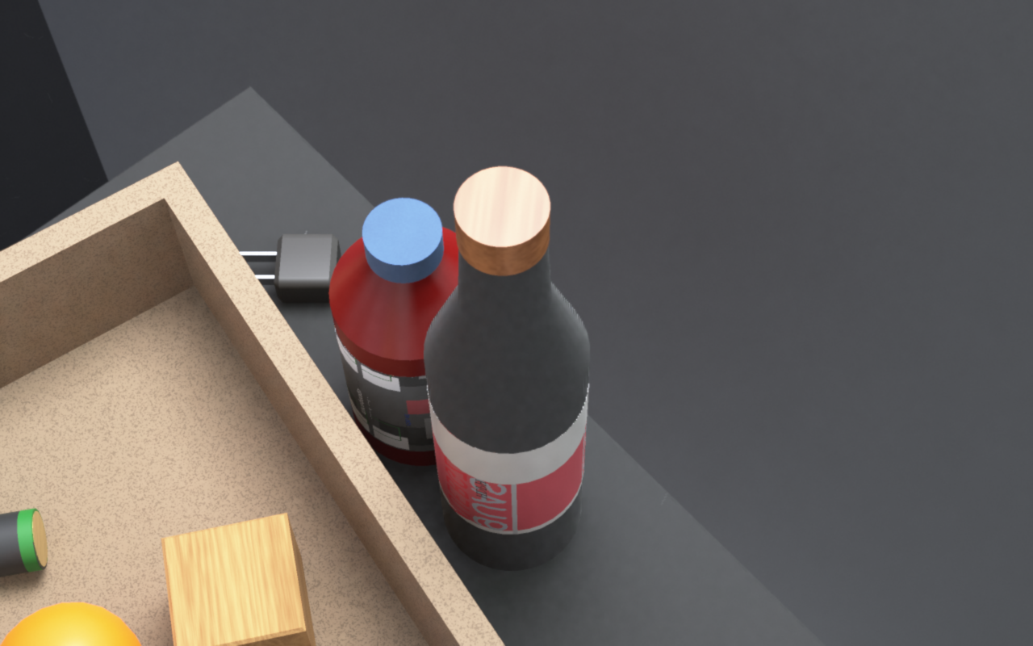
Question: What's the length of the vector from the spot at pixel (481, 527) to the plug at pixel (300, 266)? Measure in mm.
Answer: 163

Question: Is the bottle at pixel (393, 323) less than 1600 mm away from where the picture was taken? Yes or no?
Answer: Yes

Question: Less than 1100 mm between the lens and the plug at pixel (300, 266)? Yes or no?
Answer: Yes

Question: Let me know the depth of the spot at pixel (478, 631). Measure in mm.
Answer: 613

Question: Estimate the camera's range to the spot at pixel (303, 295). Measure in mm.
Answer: 761

